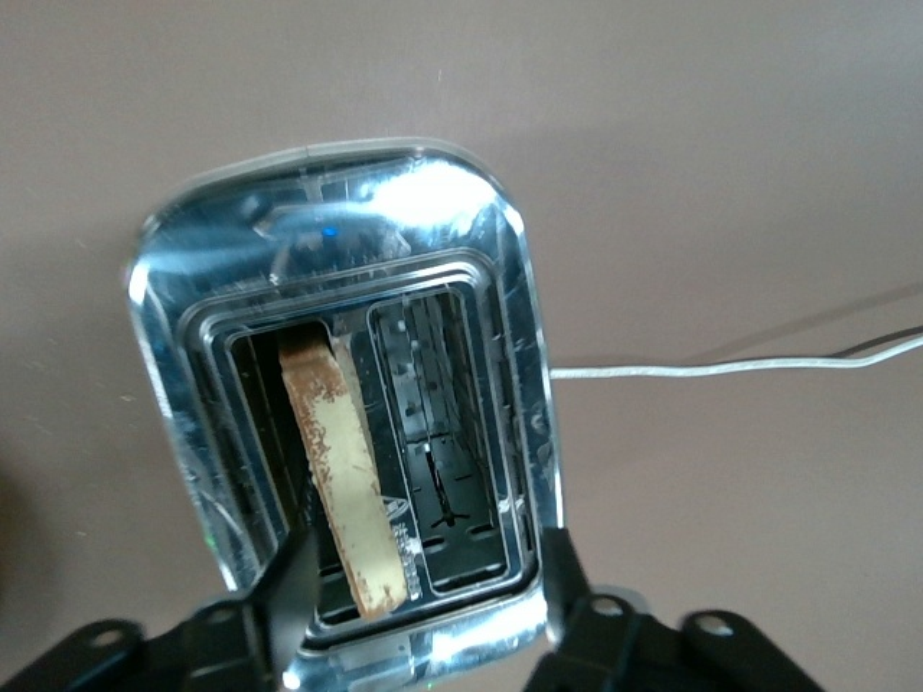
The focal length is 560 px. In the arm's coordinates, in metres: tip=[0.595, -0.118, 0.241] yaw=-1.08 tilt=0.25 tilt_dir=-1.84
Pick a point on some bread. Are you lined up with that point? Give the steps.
Bread: at (342, 477)
Spot straight below the gripper: (404, 441)
Error right in the picture: about -0.026 m
Error up in the picture: about -0.003 m
Picture right, in the arm's axes = (cos(yaw), sin(yaw)) = (cos(-1.08), sin(-1.08)) = (0.471, -0.882)
Picture up, in the arm's axes = (-sin(yaw), cos(yaw)) = (0.882, 0.471)
Move = error right * picture right + error up * picture up = -0.026 * (0.471, -0.882) + (-0.003) * (0.882, 0.471) = (-0.015, 0.022) m
Target = tip + move = (0.595, -0.118) + (-0.015, 0.022) = (0.580, -0.096) m
Distance to move = sqrt((-0.015)^2 + 0.022^2) = 0.027 m
Lined up (within 0.02 m)? 0.027 >= 0.02, so no
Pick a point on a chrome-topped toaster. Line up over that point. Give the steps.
Chrome-topped toaster: at (333, 216)
Spot straight below the gripper: (404, 441)
Error right in the picture: about -0.022 m
Error up in the picture: about 0.092 m
Picture right, in the arm's axes = (cos(yaw), sin(yaw)) = (cos(-1.08), sin(-1.08)) = (0.471, -0.882)
Picture up, in the arm's axes = (-sin(yaw), cos(yaw)) = (0.882, 0.471)
Move = error right * picture right + error up * picture up = -0.022 * (0.471, -0.882) + 0.092 * (0.882, 0.471) = (0.071, 0.063) m
Target = tip + move = (0.595, -0.118) + (0.071, 0.063) = (0.666, -0.055) m
Distance to move = sqrt(0.071^2 + 0.063^2) = 0.095 m
Lined up to begin with (within 0.02 m)? 0.095 >= 0.02, so no
